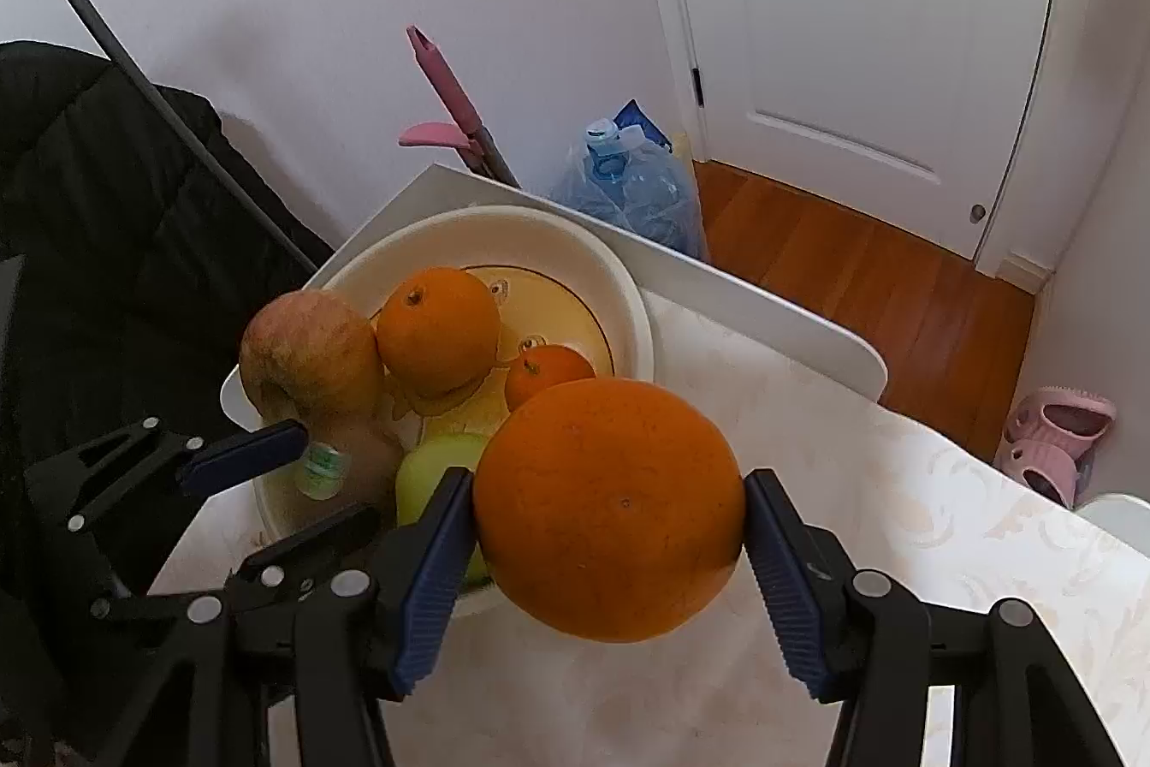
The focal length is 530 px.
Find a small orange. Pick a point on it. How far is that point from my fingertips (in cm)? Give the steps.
Where the fingertips would meet: pixel (611, 492), depth ≈ 12.9 cm
Small orange: pixel (541, 367), depth ≈ 19.5 cm
Forward = object depth - fingertip depth = 19.5 - 12.9 = 6.6 cm
Right of the fingertips ≈ -2.6 cm
Down from the fingertips ≈ -2.9 cm
Distance = √(forward² + right² + down²) = √(6.6² + (-2.6)² + (-2.9)²) = 7.7 cm
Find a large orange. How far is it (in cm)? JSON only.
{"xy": [607, 495], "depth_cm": 9.8}
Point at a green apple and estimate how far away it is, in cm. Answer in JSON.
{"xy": [422, 467], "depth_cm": 16.2}
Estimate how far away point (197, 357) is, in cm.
37.3
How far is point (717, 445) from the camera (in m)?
0.11
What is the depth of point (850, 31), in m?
0.78
